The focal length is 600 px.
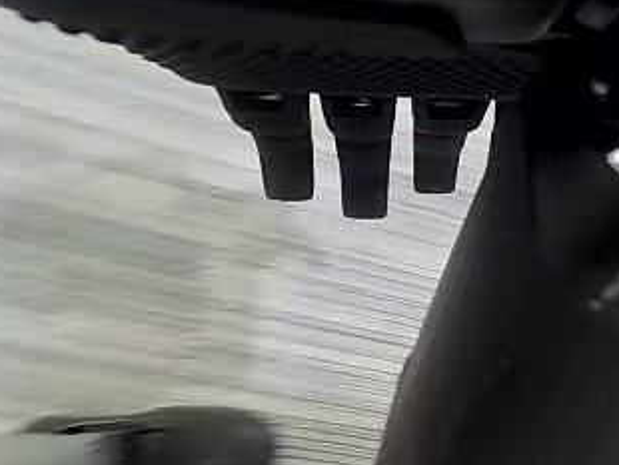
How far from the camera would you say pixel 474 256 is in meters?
0.088

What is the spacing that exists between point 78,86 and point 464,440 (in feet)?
1.880

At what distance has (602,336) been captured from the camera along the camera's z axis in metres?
0.066

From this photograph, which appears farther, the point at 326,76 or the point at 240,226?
the point at 240,226

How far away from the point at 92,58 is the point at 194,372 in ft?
0.974

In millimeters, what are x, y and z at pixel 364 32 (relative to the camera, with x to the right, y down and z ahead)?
(6, -22, 64)

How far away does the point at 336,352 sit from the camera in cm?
57.0

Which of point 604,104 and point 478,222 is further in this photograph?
point 478,222

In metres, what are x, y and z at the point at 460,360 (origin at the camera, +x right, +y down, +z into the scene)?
(0.022, 0.019, 0.088)

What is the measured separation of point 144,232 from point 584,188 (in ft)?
1.759

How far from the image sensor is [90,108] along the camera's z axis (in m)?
0.587

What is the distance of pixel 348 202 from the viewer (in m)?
0.210

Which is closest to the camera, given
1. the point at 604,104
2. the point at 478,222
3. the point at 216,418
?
the point at 604,104

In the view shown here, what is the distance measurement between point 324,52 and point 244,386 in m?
0.511

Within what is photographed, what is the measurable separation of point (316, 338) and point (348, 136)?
43.0cm

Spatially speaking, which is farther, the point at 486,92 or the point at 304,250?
the point at 304,250

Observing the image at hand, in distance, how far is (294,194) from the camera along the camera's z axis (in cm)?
20.5

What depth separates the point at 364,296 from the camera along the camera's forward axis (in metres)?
0.581

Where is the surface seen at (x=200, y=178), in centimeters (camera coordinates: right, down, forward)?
(-9.6, -5.1, 58.5)

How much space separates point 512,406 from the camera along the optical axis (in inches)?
3.09

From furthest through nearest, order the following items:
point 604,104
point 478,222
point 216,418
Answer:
point 216,418 > point 478,222 > point 604,104

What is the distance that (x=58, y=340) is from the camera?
0.548m

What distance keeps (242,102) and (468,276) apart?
55 millimetres
